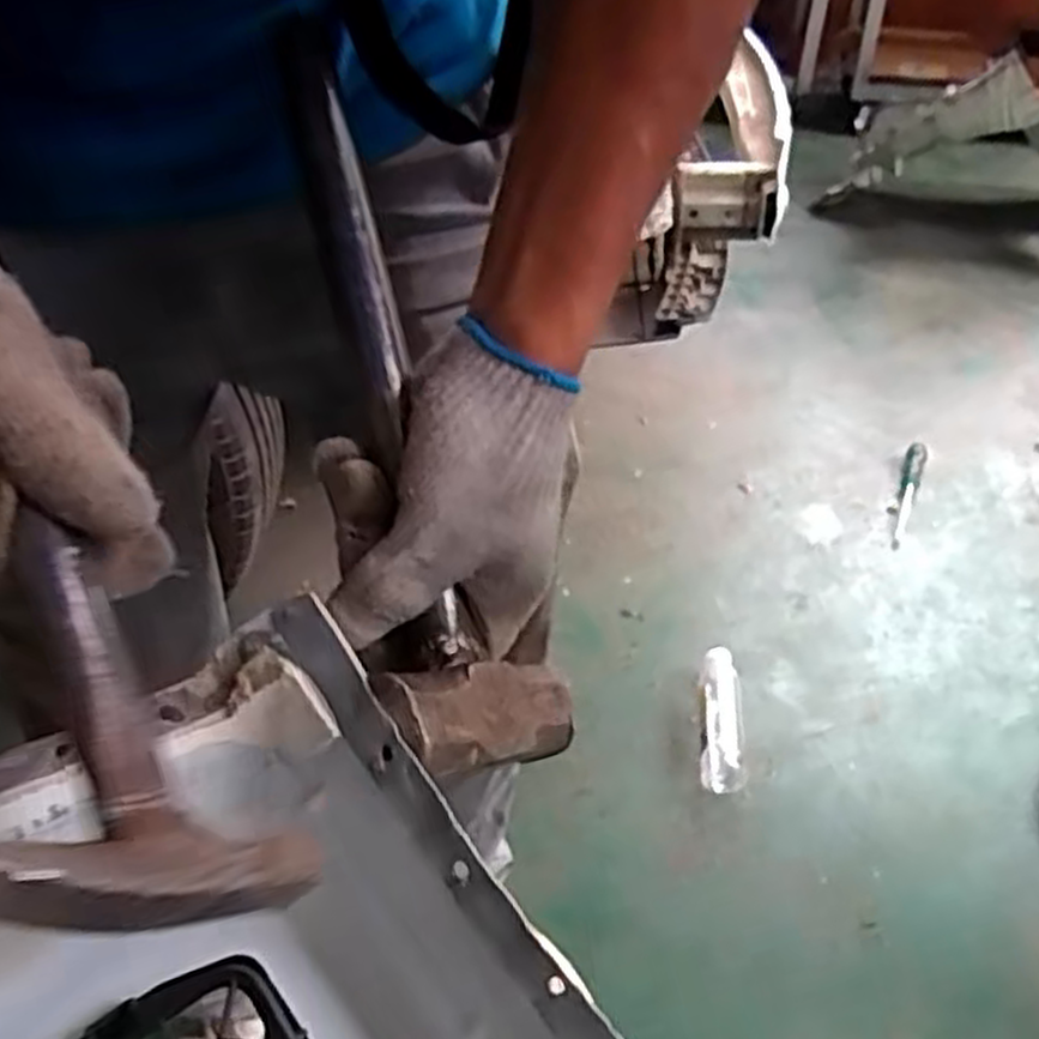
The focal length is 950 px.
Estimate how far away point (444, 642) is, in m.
0.34
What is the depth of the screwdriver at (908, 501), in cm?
151.4
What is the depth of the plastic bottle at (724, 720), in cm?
116.3
